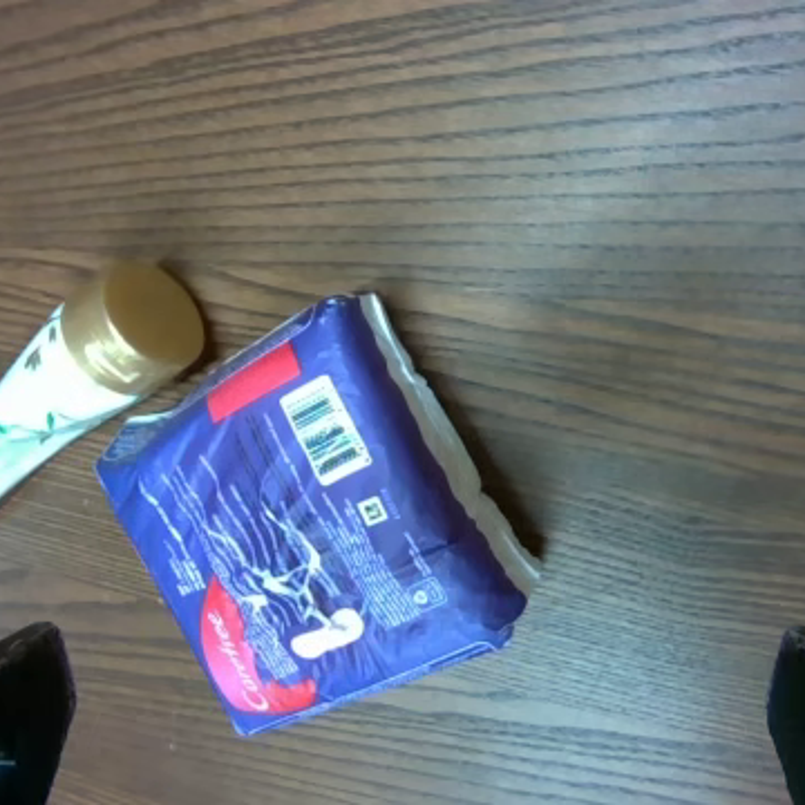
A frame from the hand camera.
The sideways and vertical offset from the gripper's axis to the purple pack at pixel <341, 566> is 1 inch to the left and 3 inches down.
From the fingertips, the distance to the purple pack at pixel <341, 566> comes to 6 inches.
